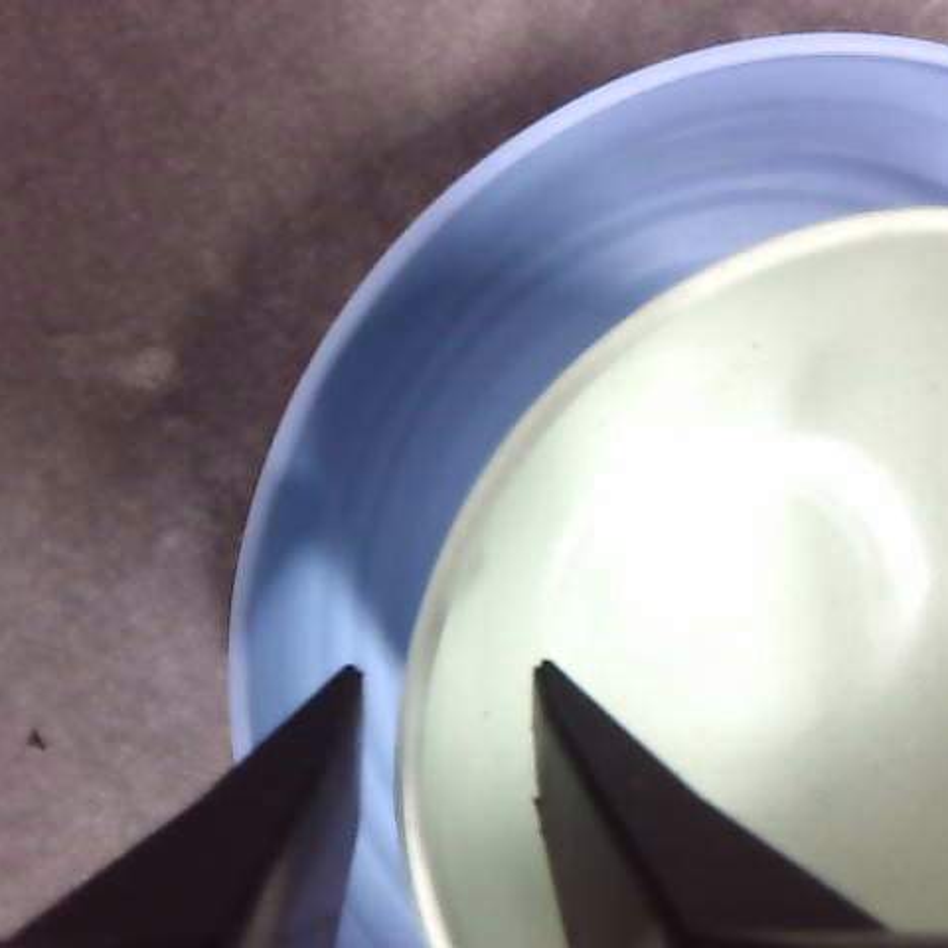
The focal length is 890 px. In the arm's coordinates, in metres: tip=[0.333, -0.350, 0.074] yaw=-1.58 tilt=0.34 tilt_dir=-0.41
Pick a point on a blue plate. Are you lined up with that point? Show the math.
Blue plate: at (715, 149)
Where the gripper would land: (451, 675)
Error right in the image ≈ 0.048 m
Error up in the image ≈ 0.083 m
Image right, in the arm's axes = (cos(yaw), sin(yaw)) = (cos(-1.58), sin(-1.58)) = (-0.009, -1.000)
Image up, in the arm's axes = (-sin(yaw), cos(yaw)) = (1.000, -0.009)
Move = error right × image right + error up × image up = 0.048 × (-0.009, -1.000) + 0.083 × (1.000, -0.009) = (0.083, -0.049) m
Goal = tip + move = (0.333, -0.350) + (0.083, -0.049) = (0.416, -0.399) m
Length of the move = √(0.083² + (-0.049)²) = 0.096 m
Lined up (within 0.02 m)? 0.096 ≥ 0.02, so no
